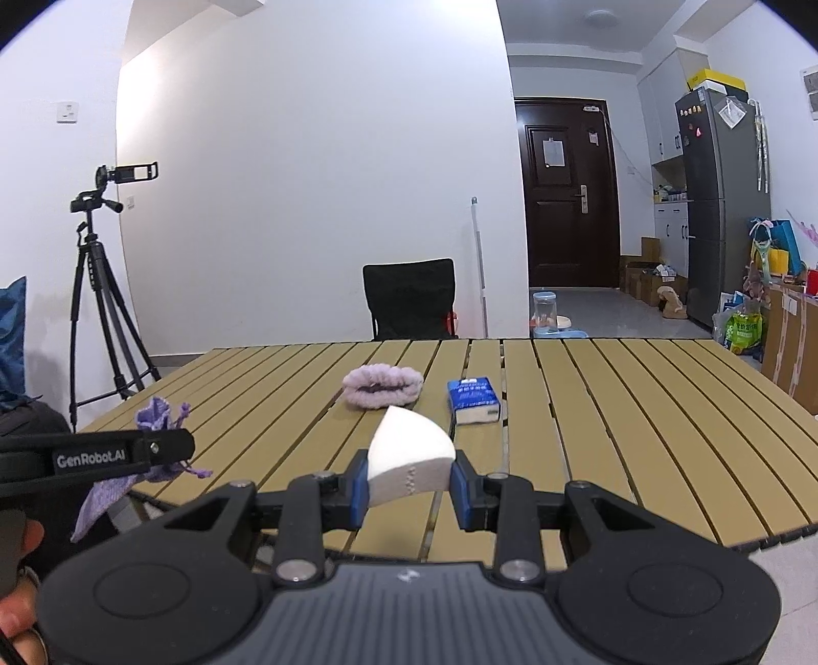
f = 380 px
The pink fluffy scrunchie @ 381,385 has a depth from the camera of 499 mm.
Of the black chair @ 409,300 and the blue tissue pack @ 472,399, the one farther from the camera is the black chair.
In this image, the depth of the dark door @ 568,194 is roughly 3511 mm.
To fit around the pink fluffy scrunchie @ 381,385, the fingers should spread 59 mm.
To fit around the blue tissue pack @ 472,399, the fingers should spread 59 mm.
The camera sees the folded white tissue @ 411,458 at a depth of 131 mm.
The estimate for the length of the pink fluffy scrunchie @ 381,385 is 106 mm.
